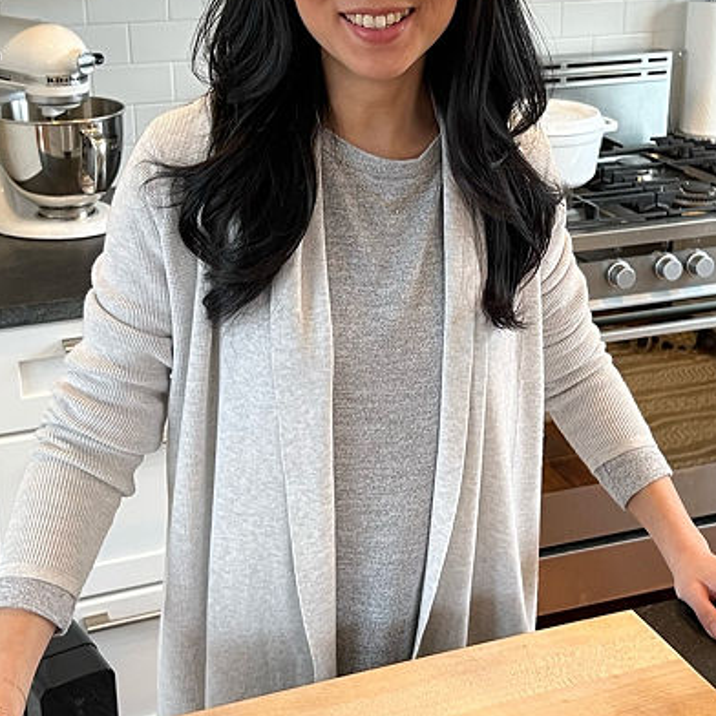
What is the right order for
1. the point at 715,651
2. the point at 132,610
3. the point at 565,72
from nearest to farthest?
the point at 715,651 → the point at 132,610 → the point at 565,72

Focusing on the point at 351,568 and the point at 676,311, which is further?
the point at 676,311

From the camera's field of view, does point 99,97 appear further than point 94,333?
Yes

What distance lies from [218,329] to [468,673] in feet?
1.30

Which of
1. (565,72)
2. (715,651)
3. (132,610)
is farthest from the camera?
(565,72)

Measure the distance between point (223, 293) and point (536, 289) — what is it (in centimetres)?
33

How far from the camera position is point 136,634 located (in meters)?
2.55

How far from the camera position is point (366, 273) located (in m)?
1.30

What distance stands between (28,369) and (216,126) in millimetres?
1124

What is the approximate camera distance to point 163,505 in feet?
8.12

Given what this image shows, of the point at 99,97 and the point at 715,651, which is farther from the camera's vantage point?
the point at 99,97

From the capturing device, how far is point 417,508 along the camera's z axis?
52.6 inches

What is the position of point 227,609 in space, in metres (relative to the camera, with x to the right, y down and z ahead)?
(-0.13, 0.25, 1.35)

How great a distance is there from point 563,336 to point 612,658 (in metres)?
0.38

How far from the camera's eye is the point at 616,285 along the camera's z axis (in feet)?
8.82

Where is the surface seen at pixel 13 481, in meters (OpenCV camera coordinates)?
(-0.59, 0.21, 2.32)

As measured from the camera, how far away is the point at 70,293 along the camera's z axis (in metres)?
2.27

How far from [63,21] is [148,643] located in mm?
1279

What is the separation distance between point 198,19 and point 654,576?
5.18ft

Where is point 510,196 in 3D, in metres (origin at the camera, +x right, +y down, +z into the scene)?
(0.15, -0.16, 1.31)

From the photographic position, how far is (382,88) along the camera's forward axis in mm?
1273

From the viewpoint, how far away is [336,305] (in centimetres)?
129

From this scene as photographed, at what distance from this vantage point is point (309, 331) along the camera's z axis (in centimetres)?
125
